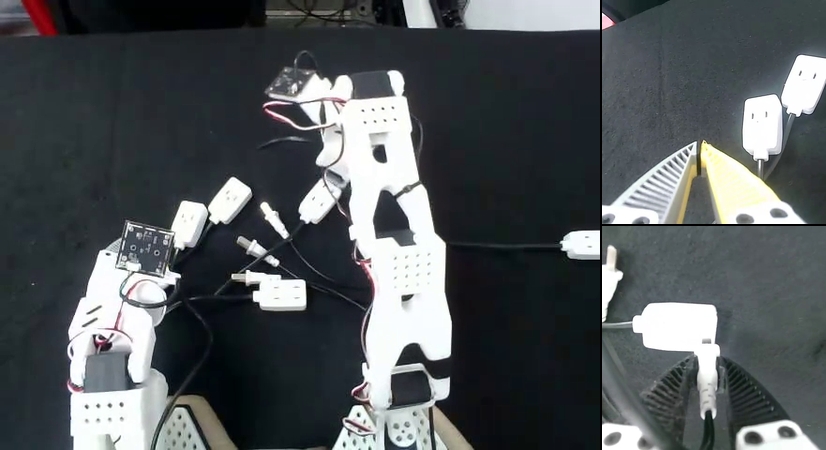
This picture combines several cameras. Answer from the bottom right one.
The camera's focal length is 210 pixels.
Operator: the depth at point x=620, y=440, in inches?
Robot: Looks like 2.9in.
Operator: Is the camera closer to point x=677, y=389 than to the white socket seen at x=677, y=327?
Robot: yes
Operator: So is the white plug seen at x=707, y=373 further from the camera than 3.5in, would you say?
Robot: yes
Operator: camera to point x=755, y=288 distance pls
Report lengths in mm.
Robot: It's 152mm away.
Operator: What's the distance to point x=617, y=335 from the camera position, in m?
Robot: Looks like 0.166m.
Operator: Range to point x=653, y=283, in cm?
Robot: 15.0cm, roughly.
